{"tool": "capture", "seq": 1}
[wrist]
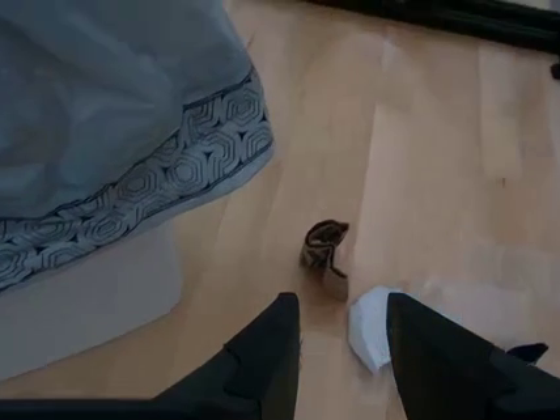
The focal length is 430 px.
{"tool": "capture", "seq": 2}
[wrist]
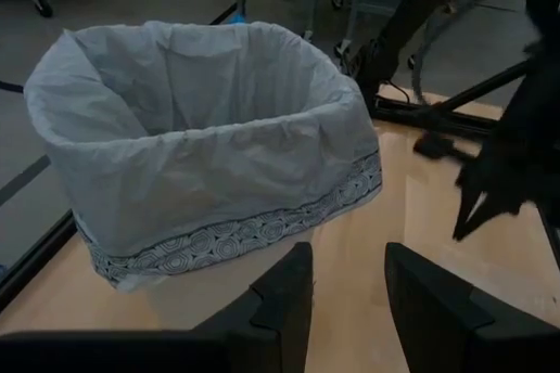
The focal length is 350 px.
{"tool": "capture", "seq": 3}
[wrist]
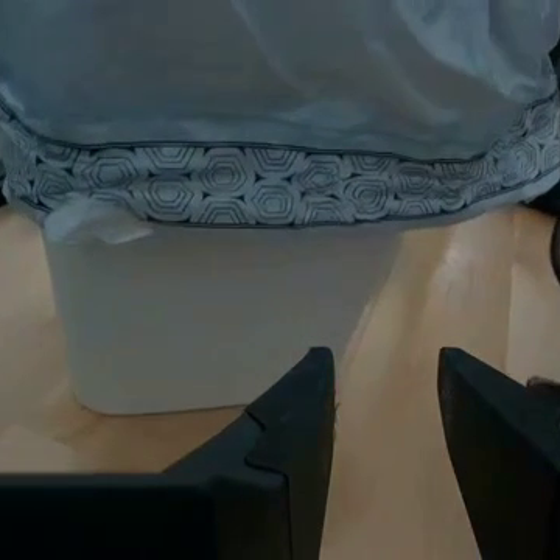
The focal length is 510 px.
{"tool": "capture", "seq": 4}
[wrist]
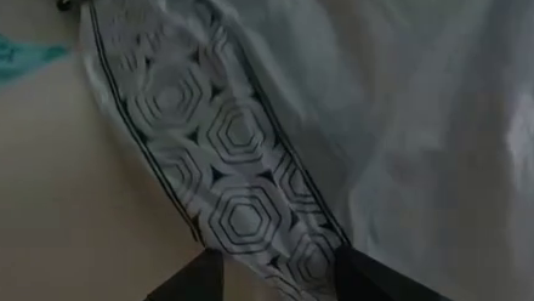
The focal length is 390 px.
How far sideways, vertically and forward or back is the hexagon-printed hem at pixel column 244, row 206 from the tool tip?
left 11 mm; up 16 mm; forward 5 mm
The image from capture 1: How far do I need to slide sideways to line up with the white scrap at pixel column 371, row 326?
right 41 mm
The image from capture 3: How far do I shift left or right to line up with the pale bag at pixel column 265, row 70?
left 40 mm
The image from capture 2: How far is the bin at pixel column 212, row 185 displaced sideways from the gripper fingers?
left 85 mm
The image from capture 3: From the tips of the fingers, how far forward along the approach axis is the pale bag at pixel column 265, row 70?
about 101 mm
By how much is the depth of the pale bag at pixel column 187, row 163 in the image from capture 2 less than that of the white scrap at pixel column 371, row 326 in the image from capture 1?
130 mm
